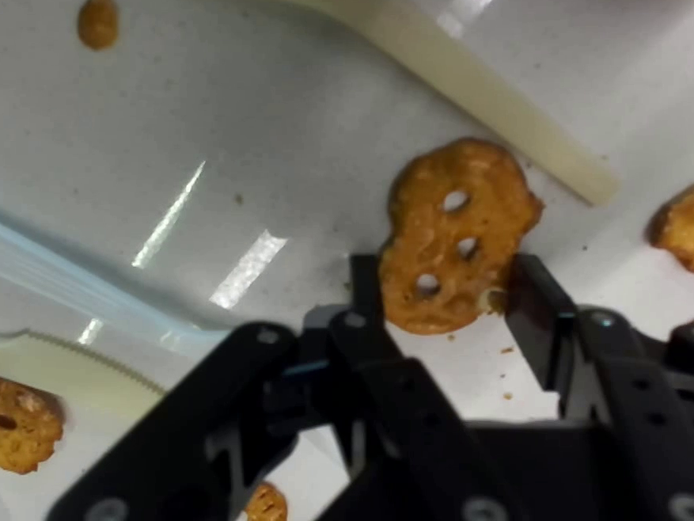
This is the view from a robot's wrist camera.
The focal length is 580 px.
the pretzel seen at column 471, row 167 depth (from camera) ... 0.15m.
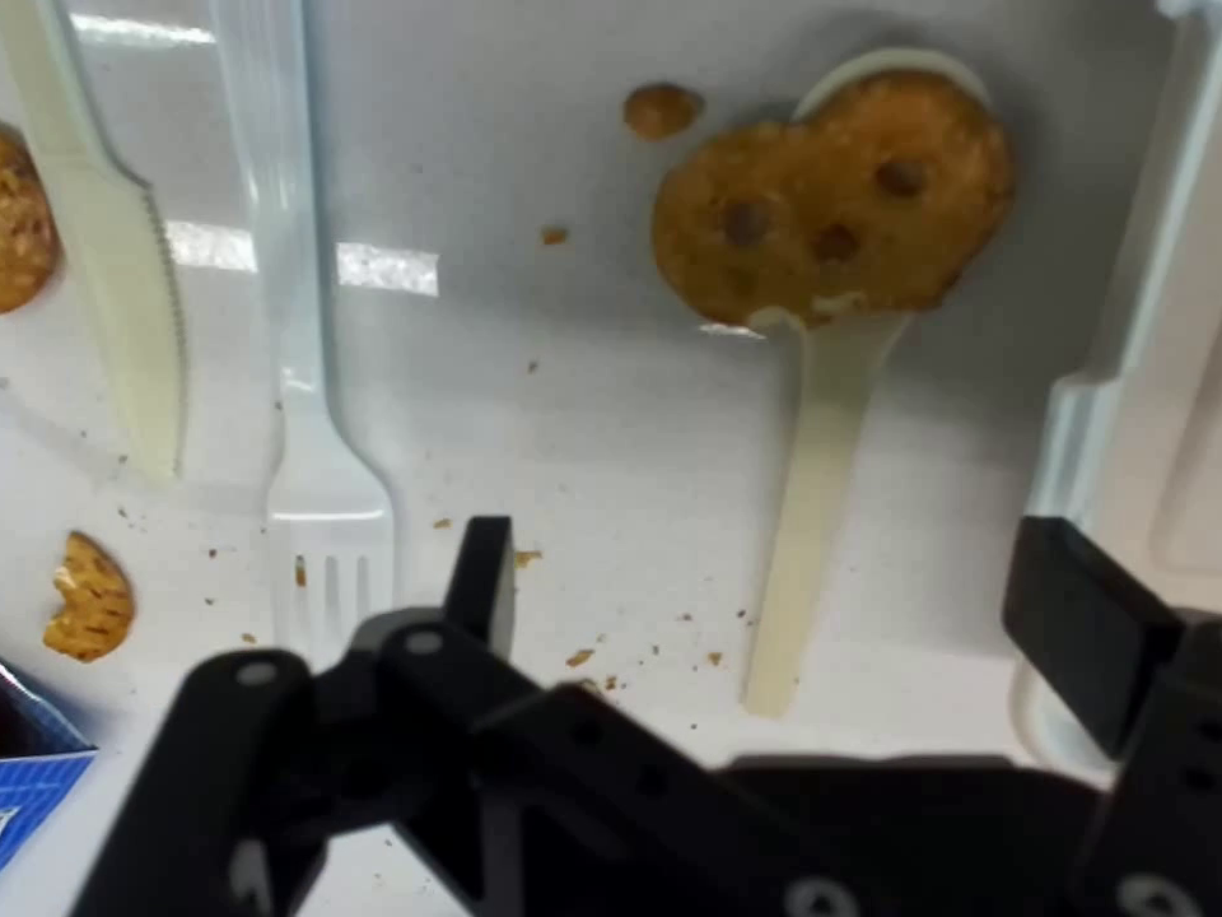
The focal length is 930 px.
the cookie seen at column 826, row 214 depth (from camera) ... 0.16m.
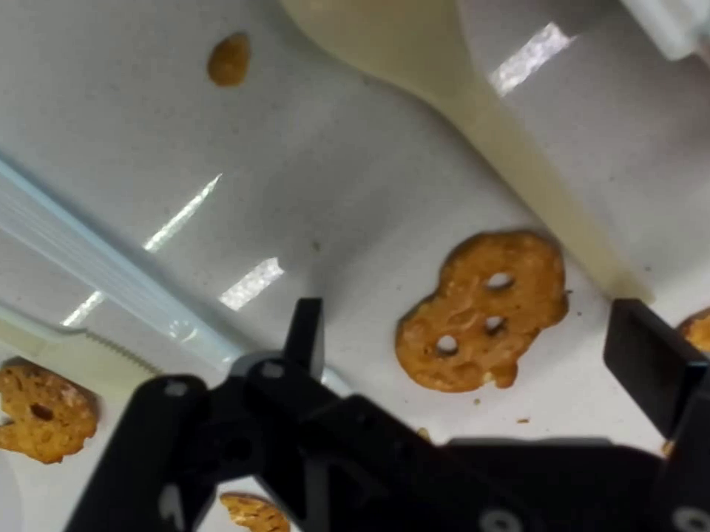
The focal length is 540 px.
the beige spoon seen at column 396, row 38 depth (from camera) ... 0.13m.
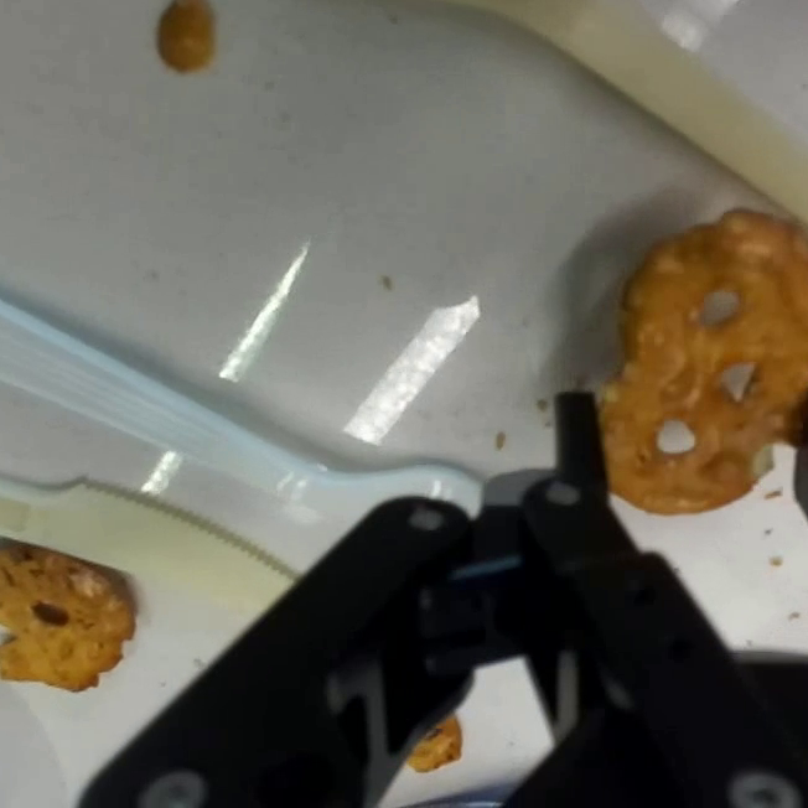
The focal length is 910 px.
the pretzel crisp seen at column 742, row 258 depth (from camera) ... 0.15m.
